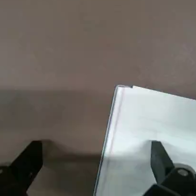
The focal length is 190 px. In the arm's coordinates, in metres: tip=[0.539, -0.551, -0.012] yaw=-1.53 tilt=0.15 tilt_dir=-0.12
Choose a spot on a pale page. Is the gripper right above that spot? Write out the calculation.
Pale page: at (183, 123)
Going straight down, the gripper lands at: (97, 143)
Error right in the image ≈ 0.065 m
Error up in the image ≈ 0.019 m
Image right, in the arm's axes = (cos(yaw), sin(yaw)) = (cos(-1.53), sin(-1.53)) = (0.041, -0.999)
Image up, in the arm's axes = (-sin(yaw), cos(yaw)) = (0.999, 0.041)
Move = error right * image right + error up * image up = 0.065 * (0.041, -0.999) + 0.019 * (0.999, 0.041) = (0.022, -0.064) m
Goal = tip + move = (0.539, -0.551) + (0.022, -0.064) = (0.561, -0.615) m
Length of the move = sqrt(0.022^2 + (-0.064)^2) = 0.068 m
Lined up (within 0.02 m)? 0.068 >= 0.02, so no
